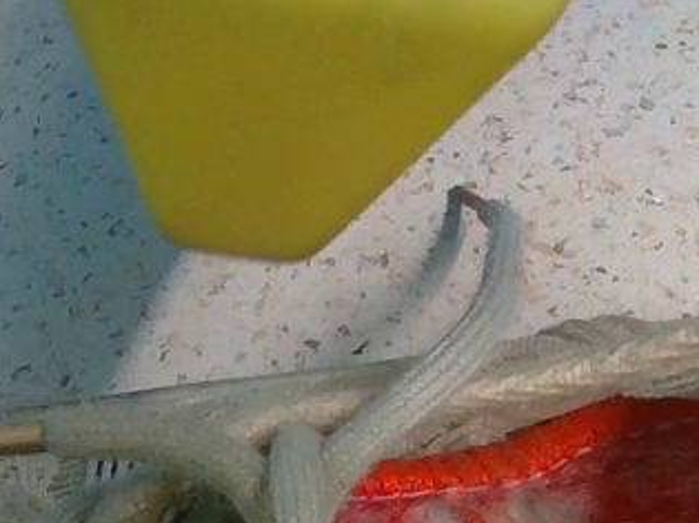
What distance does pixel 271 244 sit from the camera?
0.079 m

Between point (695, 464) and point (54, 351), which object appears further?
point (54, 351)

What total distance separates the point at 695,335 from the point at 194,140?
0.224ft

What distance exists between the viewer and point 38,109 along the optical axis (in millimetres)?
220

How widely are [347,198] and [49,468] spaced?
0.247ft

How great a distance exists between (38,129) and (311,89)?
0.176 metres

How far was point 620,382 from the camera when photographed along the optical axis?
11.1 cm

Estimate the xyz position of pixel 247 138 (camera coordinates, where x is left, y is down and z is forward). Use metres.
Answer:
(0.008, -0.009, 0.065)

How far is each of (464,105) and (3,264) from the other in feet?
0.531

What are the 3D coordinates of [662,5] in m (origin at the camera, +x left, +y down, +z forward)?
(-0.075, -0.062, 0.215)

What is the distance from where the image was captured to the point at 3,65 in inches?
9.08

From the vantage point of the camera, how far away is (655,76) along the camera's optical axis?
0.205m

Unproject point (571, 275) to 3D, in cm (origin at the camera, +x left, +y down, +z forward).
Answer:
(-4.5, 0.3, 18.1)

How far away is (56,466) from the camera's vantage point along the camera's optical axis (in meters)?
0.123

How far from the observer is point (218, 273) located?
0.622 ft

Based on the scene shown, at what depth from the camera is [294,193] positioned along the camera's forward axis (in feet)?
0.235

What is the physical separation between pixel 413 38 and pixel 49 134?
18.0 cm

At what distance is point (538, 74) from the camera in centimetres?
20.9

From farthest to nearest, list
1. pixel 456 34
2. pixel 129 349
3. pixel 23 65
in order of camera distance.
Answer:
pixel 23 65 → pixel 129 349 → pixel 456 34

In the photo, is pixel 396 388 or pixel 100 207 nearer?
pixel 396 388

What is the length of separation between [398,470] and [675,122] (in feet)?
0.388

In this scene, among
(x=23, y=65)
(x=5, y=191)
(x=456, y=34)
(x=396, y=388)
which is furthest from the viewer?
(x=23, y=65)

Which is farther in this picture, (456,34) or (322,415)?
(322,415)
